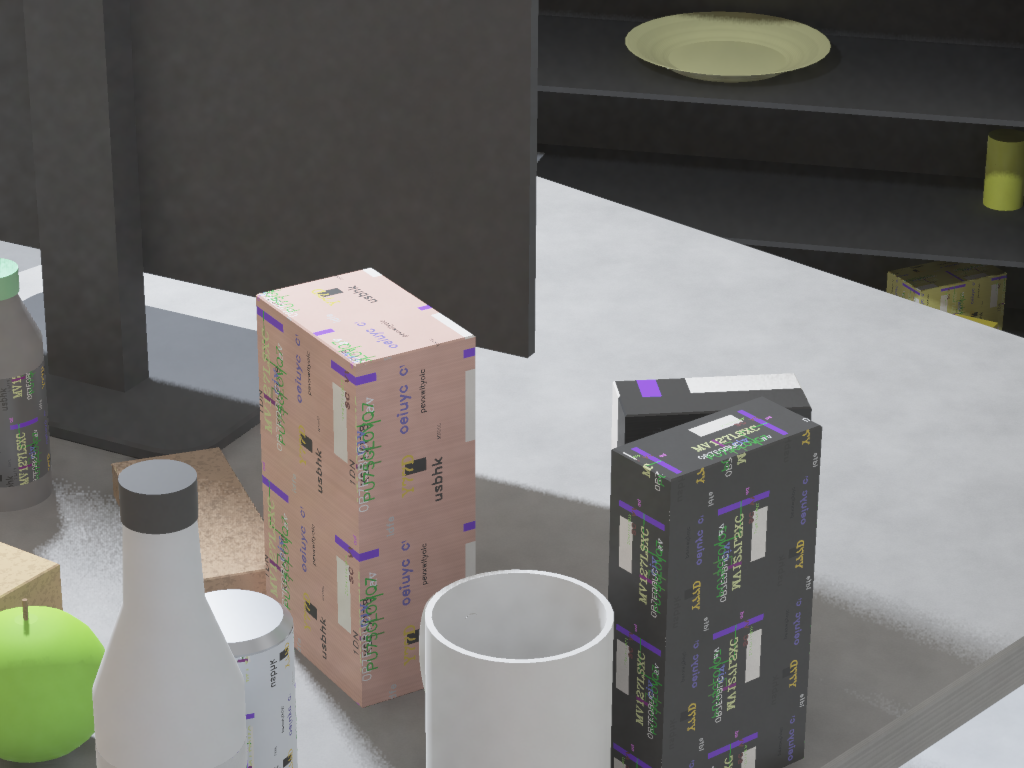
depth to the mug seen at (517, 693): 1.21 m
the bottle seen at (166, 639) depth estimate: 1.10 m
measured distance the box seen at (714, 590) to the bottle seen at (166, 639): 0.27 m
